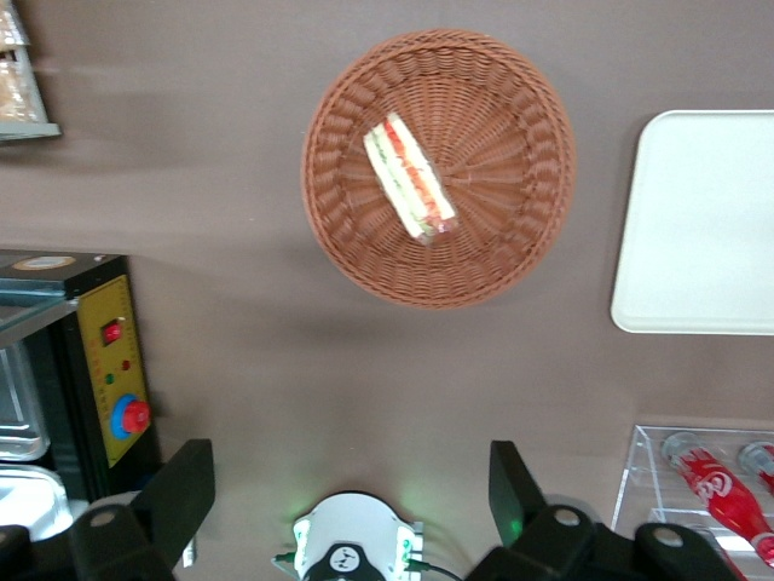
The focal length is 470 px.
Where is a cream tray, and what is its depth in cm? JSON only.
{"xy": [702, 218], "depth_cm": 55.5}
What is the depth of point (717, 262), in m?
0.57
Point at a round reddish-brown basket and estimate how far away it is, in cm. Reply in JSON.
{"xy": [508, 243], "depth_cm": 55.5}
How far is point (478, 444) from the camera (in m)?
0.68
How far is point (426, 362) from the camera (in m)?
0.64
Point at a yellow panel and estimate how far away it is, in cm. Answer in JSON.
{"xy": [109, 362], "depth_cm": 56.9}
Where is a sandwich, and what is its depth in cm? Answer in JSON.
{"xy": [409, 176], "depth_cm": 46.6}
